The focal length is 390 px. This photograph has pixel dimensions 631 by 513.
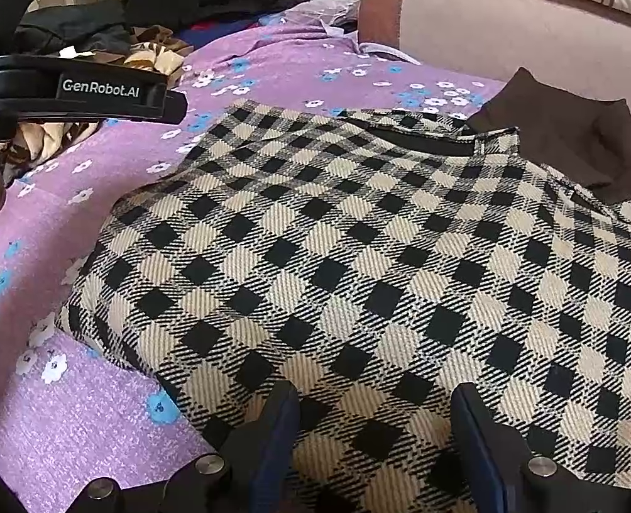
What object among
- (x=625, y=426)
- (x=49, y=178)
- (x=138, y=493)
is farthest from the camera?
(x=49, y=178)

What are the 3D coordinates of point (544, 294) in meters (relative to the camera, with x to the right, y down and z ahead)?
(0.096, 0.015, 0.142)

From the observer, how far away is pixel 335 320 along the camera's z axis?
149 mm

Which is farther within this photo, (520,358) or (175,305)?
(175,305)

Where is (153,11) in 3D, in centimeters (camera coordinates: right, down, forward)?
(-33.5, -48.1, 60.3)

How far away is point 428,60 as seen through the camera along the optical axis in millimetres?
540

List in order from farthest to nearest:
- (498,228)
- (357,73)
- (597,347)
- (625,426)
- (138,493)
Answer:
(357,73), (498,228), (597,347), (625,426), (138,493)

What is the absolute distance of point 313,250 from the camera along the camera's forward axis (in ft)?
0.553

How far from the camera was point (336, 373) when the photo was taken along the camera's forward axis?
136 mm

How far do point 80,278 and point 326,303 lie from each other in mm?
121

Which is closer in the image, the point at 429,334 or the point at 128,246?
the point at 429,334

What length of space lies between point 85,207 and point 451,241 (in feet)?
0.964

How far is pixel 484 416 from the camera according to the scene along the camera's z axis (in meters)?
0.088

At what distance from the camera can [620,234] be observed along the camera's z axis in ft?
0.546

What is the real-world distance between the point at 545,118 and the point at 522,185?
0.170 metres

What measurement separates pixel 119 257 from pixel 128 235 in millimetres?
13

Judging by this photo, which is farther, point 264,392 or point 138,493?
point 264,392

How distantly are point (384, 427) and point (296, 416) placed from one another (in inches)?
1.13

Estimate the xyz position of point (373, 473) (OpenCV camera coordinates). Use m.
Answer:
(0.015, 0.063, 0.099)

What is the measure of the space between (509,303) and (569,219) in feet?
0.268

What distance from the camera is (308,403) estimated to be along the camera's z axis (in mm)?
124

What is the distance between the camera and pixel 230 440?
8.6 cm

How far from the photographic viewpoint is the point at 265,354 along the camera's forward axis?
0.463 ft
